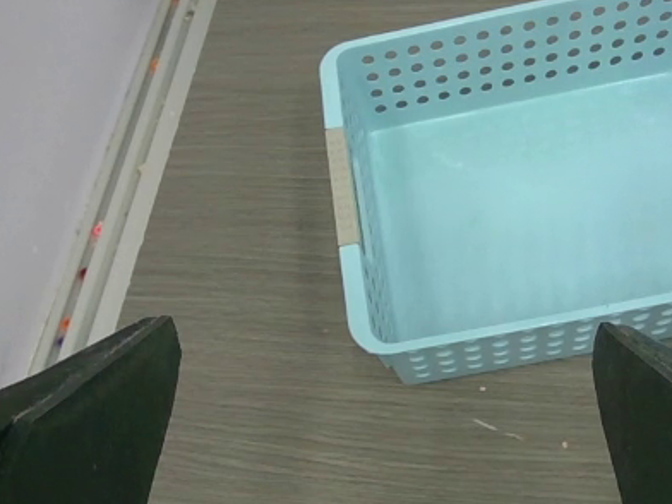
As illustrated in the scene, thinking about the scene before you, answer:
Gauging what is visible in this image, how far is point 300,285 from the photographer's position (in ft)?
1.59

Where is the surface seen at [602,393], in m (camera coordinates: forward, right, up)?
(0.141, 0.052, -0.028)

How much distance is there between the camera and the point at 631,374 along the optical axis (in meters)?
0.12

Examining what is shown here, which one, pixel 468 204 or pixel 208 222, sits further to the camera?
pixel 208 222

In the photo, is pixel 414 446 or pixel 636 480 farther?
pixel 414 446

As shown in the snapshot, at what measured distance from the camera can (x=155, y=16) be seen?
68.7cm

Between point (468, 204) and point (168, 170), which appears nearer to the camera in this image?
point (468, 204)

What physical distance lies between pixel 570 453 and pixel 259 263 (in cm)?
23.0

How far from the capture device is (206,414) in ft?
1.50

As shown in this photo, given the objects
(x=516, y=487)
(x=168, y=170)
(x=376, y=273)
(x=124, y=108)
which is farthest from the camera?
(x=124, y=108)

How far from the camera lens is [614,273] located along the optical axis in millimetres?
439

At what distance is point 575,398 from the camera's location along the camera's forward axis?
0.41 metres

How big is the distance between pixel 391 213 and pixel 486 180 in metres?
0.07

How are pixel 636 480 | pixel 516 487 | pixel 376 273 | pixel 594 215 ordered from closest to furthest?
1. pixel 636 480
2. pixel 516 487
3. pixel 376 273
4. pixel 594 215

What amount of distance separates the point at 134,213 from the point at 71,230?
0.08 m

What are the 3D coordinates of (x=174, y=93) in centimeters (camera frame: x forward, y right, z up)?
(59.5, -12.6, 12.5)

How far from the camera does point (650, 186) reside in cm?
46.0

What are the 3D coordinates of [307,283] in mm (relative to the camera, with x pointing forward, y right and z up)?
(486, -17, -21)

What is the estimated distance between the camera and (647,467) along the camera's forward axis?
0.375 ft

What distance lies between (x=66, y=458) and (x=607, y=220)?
41.3cm

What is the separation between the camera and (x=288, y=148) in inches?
21.35

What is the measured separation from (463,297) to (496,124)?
0.13m

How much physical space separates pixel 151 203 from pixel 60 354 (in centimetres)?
12.4
